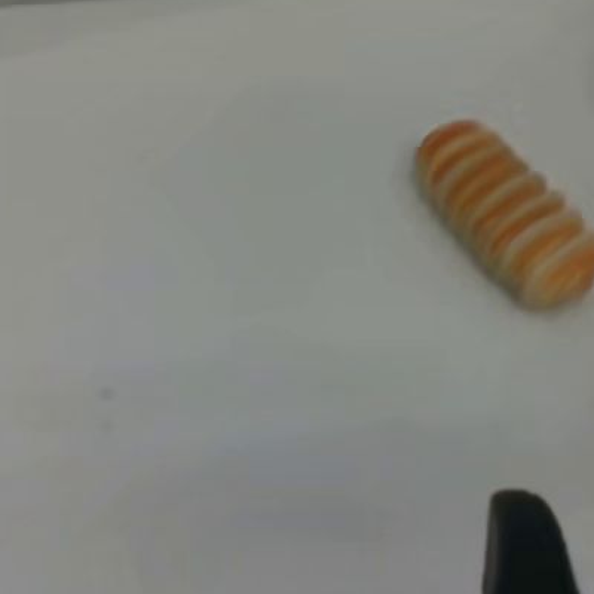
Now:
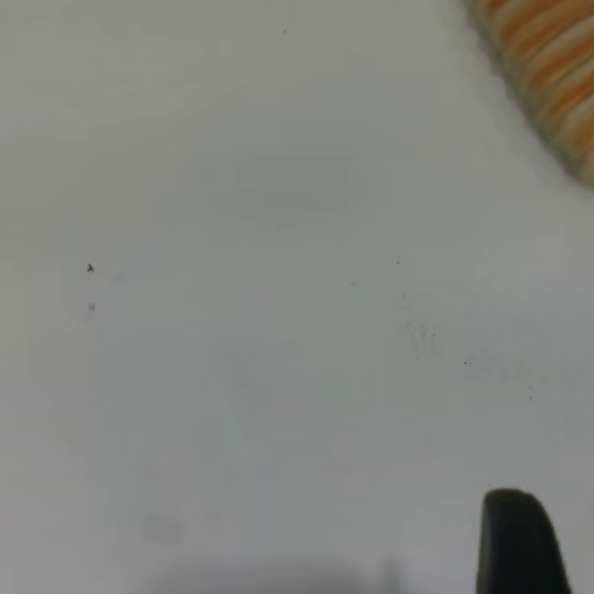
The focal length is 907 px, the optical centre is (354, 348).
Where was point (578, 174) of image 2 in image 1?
[519, 299]
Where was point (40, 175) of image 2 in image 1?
[60, 323]
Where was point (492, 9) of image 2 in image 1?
[436, 182]
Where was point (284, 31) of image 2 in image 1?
[268, 210]
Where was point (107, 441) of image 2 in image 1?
[109, 538]
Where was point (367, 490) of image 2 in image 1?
[353, 571]
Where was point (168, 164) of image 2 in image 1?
[171, 309]
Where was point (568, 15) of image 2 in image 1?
[496, 177]
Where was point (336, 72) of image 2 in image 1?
[312, 236]
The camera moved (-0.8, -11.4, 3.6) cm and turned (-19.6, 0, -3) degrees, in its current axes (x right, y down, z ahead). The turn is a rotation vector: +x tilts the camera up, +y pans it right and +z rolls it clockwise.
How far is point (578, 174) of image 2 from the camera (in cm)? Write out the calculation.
In image 1: (519, 299)
Lens distortion: small
With the camera's turn undone = (519, 299) rotated by (19.6, 0, 3) degrees = (543, -21)
Disparity in y = -21 - 174 = -195 px
Pixels from centre = -21 - 348 = -369 px
Depth = (focal length * move down - pixels from centre * move ahead) / disparity = (907 * (-11.4) - (-369) * 3.6) / (-195) = (-10339.8 - (-1328.4)) / (-195) = -9011.4 / (-195) = 46.2 cm
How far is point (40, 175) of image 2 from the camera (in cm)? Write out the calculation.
In image 1: (60, 323)
Lens distortion: small
With the camera's turn undone = (60, 323) rotated by (19.6, 0, 3) degrees = (48, -21)
Disparity in y = -21 - 175 = -196 px
Pixels from centre = -21 - 348 = -369 px
Depth = (focal length * move down - pixels from centre * move ahead) / disparity = (907 * (-11.4) - (-369) * 3.6) / (-196) = (-10339.8 - (-1328.4)) / (-196) = -9011.4 / (-196) = 46.0 cm
